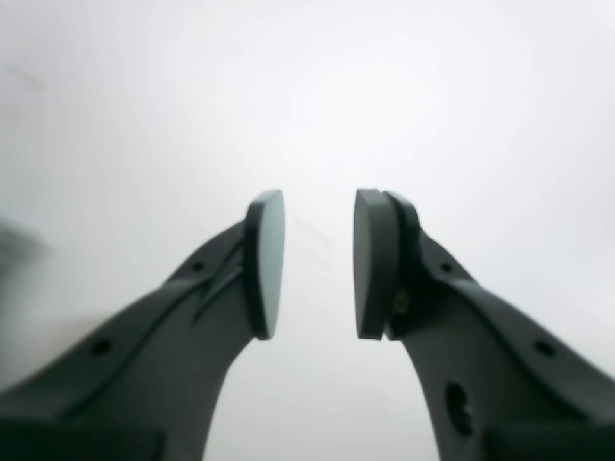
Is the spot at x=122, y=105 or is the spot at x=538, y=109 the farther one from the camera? The spot at x=122, y=105.
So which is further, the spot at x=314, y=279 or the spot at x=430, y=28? The spot at x=430, y=28.
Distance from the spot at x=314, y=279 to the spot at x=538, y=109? 7.7 inches.
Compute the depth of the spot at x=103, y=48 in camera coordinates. 11.9 inches.
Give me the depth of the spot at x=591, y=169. 8.4 inches.
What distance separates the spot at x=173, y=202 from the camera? 9.2 inches.
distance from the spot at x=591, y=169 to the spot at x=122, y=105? 13.2 inches.
